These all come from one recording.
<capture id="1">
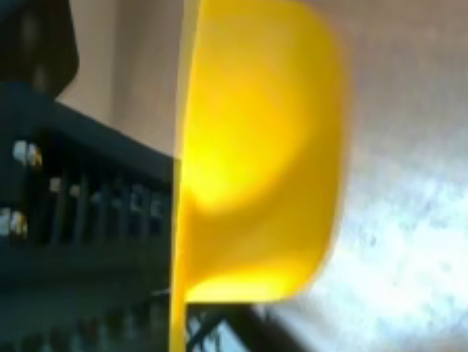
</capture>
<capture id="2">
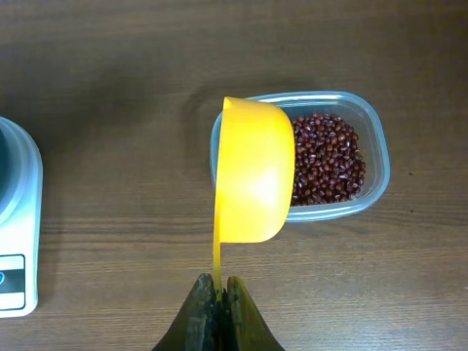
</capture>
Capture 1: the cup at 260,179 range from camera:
4.2 inches
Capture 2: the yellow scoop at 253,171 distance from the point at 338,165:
9.3 inches
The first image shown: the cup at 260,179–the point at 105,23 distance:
31.5 inches
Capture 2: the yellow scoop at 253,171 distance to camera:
4.0 inches
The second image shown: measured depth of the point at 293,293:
13.1 inches
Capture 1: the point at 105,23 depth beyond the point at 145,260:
28.4 inches
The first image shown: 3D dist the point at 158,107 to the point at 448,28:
17.2 inches
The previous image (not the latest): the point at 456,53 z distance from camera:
12.4 inches
